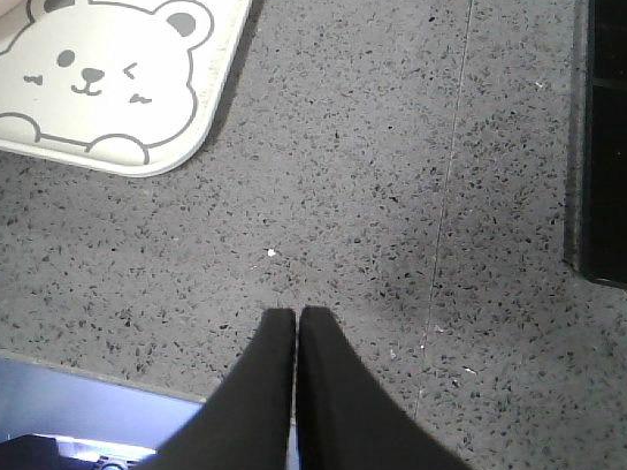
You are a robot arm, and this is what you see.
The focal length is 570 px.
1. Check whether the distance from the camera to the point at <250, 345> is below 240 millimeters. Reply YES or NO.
YES
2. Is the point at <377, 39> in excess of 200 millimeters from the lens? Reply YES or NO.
YES
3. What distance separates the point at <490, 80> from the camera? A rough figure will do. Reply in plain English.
The photo places the point at <490, 80> at a depth of 282 millimeters.
